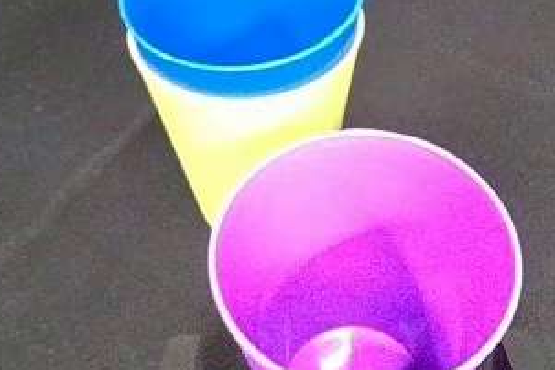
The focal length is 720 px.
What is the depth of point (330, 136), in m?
0.167
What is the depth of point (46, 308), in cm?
22.9
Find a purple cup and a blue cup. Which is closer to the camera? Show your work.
Purple cup: pixel (365, 259), depth ~ 19.8 cm
Blue cup: pixel (240, 6), depth ~ 22.4 cm
Depths: 19.8 < 22.4
Answer: purple cup
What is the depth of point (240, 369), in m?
0.215
